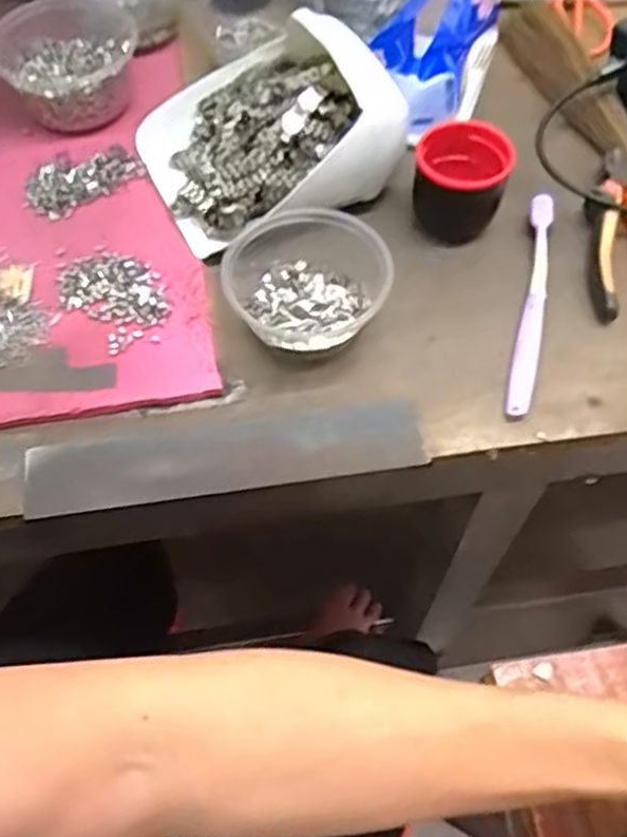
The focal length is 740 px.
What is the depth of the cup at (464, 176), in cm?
53.3
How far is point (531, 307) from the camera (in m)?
0.503
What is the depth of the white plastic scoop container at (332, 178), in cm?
54.2
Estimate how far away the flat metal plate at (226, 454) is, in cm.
46.3
